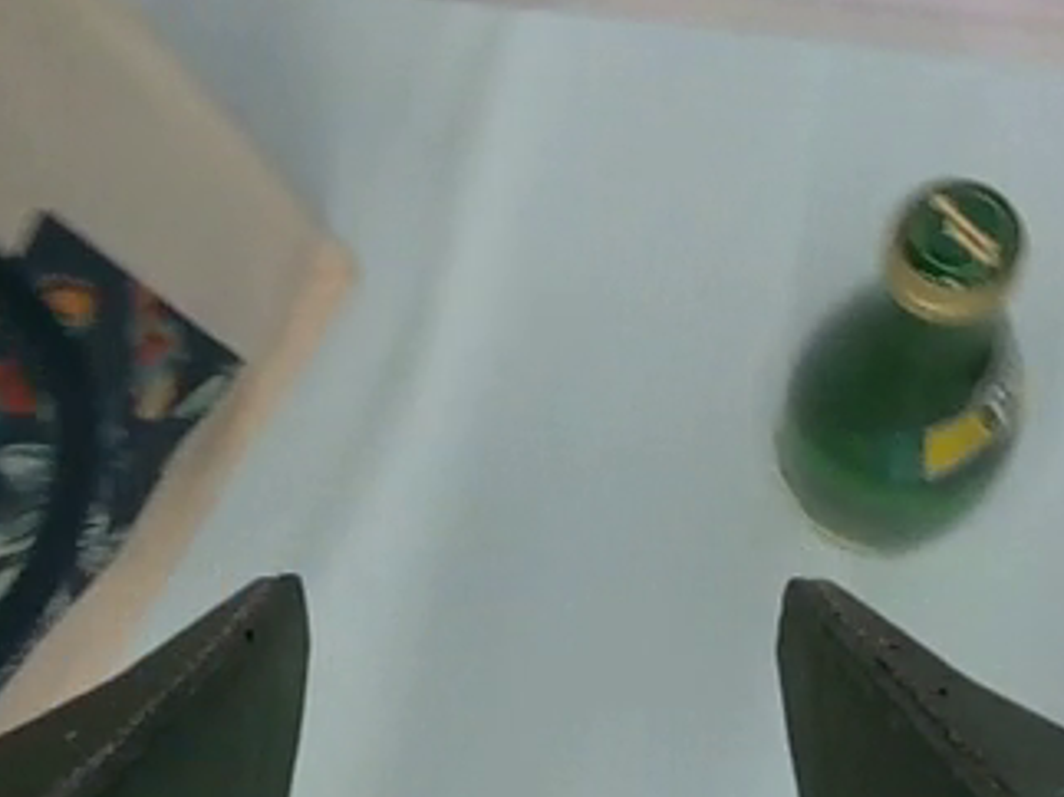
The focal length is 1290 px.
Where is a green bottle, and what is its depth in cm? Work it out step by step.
Location: (900, 419)
Edge pixels: (838, 310), (1012, 434)
Size in the image = √((1012 − 838)² + (434 − 310)²) = 214 px
True size ≈ 5.4 cm
Depth = focal length × true size / size in the image = 1290 × 5.4 / 214 = 32.6 cm
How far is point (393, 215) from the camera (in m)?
0.493
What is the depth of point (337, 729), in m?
0.440
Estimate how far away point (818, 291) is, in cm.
45.8
